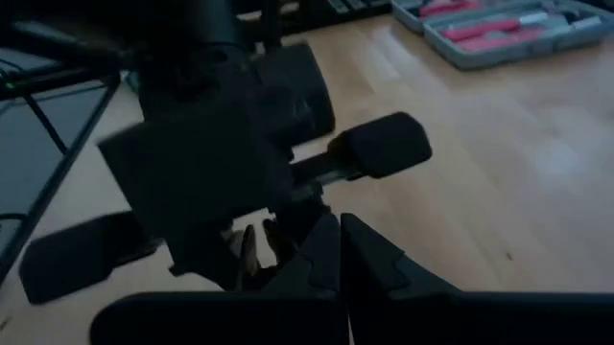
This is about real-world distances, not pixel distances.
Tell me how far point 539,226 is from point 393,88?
0.744 ft

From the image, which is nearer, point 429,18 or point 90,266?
point 90,266

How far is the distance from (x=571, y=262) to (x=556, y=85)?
23.2 cm

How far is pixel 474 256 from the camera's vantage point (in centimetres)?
21.5

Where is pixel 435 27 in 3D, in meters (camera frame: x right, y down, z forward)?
(0.182, -0.214, 0.452)

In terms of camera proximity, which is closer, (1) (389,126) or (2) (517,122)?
(1) (389,126)

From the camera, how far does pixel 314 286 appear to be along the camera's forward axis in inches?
2.36

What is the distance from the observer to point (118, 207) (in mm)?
310

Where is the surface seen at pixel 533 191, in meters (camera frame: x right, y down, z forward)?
(0.178, 0.013, 0.246)

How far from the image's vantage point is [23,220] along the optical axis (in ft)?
1.034

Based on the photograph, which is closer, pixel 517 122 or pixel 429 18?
pixel 517 122

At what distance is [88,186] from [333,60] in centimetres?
35.8

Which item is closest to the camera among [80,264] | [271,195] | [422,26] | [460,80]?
[271,195]

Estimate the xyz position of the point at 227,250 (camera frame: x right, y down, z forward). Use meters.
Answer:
(-0.035, 0.033, 0.134)

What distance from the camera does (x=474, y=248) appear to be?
219 mm

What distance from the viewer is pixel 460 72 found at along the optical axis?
15.38 inches

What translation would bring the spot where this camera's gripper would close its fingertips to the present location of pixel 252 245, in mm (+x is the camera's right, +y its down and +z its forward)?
(-38, 16, 42)

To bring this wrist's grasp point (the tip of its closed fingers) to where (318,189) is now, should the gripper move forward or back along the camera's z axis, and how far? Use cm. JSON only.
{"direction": "forward", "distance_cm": 3.0}

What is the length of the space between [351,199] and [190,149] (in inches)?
7.66

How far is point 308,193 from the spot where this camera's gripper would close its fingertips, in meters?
0.031

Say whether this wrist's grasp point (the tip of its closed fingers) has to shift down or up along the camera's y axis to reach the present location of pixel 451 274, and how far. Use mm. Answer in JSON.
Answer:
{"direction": "down", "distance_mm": 49}

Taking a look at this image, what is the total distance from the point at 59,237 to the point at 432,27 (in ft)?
1.616

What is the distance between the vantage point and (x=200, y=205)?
0.313 ft

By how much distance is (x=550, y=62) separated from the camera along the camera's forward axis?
14.79 inches

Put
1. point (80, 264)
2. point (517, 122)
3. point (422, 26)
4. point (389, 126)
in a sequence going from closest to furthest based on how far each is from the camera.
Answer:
1. point (80, 264)
2. point (389, 126)
3. point (517, 122)
4. point (422, 26)

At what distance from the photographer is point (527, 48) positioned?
0.379 metres

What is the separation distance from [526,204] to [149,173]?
26.1 centimetres
